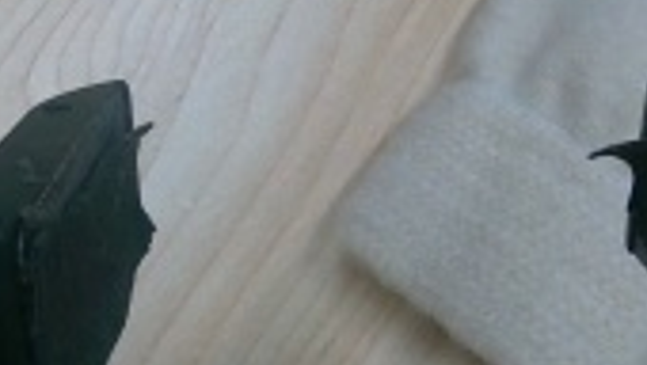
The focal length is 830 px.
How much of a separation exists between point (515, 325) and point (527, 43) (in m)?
0.070

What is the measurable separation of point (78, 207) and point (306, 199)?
0.118 m

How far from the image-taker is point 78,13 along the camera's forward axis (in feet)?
0.698

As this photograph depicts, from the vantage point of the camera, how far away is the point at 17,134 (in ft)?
0.300

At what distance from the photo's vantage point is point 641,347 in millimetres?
176

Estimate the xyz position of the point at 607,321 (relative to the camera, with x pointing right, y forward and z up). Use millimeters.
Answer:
(60, 176, -30)

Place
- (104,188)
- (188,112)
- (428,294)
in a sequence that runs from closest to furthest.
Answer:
1. (104,188)
2. (428,294)
3. (188,112)

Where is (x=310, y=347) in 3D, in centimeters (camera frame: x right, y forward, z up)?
(-0.3, 18.5, -3.7)

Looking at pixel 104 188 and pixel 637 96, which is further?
pixel 637 96

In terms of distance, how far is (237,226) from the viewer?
0.195 metres

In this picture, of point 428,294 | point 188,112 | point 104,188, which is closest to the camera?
point 104,188

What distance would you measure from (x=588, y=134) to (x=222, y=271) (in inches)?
3.53

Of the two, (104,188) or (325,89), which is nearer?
(104,188)

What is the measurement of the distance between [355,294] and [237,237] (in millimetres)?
30

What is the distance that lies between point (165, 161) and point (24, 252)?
0.127 metres

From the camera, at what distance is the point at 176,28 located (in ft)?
0.702

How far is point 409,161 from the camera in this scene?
19.2cm

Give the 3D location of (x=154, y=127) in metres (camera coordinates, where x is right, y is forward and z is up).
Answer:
(-0.042, 0.202, 0.014)

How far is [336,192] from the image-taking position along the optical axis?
20.0cm

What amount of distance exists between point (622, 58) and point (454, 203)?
54 millimetres

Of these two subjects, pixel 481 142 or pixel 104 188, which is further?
pixel 481 142

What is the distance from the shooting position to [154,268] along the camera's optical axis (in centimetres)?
18.9

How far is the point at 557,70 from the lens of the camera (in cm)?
19.3
